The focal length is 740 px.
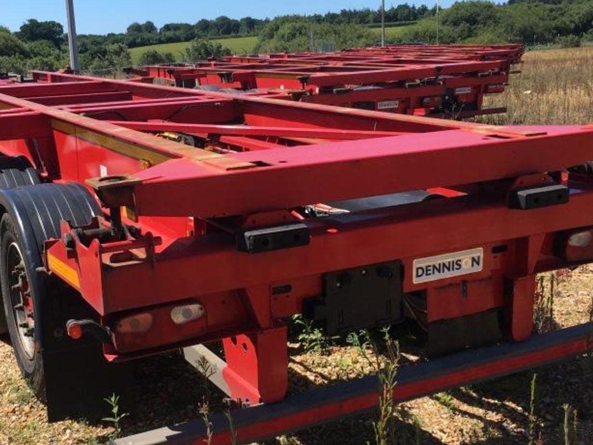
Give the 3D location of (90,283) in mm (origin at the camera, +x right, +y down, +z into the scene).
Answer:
(-686, 201, 2420)

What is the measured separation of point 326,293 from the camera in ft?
9.09

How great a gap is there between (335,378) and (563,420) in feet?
3.65

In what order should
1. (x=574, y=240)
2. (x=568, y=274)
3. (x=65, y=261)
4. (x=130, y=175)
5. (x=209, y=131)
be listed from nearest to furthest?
(x=130, y=175)
(x=65, y=261)
(x=574, y=240)
(x=209, y=131)
(x=568, y=274)

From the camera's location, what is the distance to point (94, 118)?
457cm

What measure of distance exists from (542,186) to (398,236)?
2.16 ft

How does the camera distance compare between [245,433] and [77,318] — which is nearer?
[245,433]

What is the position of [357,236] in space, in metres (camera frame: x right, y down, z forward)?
(0.22, 0.05, 2.70)

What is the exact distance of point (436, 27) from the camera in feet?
150

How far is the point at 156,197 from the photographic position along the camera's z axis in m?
2.28

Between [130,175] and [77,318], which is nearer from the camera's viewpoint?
[130,175]

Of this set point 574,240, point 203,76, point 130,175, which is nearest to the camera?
point 130,175

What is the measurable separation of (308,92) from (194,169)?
4.66 meters

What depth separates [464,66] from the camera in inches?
391

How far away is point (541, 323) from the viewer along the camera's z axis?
4.34 metres

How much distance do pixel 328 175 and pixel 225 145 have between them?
86.1 inches

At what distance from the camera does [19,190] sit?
3.55 metres

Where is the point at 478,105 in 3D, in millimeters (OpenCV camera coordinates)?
(2572, -1662, 10902)

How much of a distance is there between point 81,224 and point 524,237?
6.25 feet

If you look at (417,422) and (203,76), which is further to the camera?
(203,76)

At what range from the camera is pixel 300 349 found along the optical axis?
4.34 metres

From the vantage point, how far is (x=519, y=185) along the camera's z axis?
2.99m

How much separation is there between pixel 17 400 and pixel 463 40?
2062 inches
